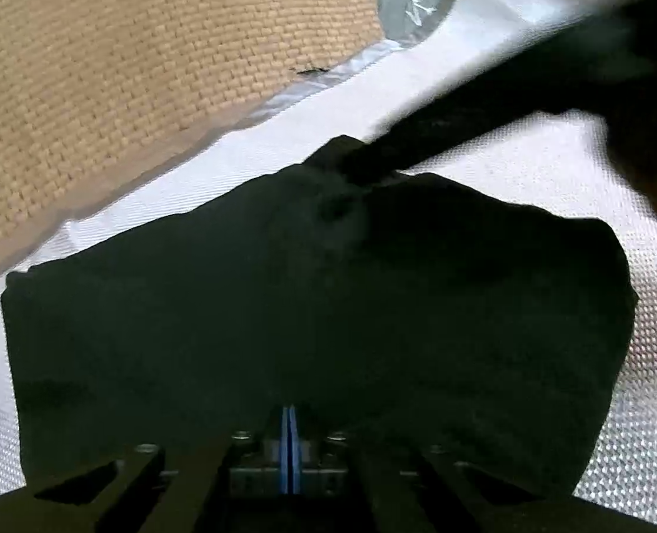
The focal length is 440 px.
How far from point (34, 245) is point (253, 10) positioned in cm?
38.0

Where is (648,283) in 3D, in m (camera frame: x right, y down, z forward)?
(0.207, 0.004, 0.231)

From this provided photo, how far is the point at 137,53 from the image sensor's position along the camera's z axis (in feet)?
1.401

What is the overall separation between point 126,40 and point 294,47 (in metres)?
0.208

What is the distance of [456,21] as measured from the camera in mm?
577

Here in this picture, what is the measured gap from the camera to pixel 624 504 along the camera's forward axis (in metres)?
0.141

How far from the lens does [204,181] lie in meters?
0.434

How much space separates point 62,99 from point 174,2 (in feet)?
0.554

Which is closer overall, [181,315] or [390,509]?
[390,509]

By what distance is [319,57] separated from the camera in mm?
536

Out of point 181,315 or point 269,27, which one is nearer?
point 181,315

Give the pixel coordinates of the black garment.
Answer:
(314,297)

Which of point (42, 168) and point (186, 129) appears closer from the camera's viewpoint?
point (42, 168)

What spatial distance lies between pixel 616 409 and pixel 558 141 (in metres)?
0.299

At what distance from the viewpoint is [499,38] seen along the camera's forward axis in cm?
53.2

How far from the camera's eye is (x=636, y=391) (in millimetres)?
180

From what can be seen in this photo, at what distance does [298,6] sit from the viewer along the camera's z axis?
502mm

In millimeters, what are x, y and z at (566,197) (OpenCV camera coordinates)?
(189, -58, 314)
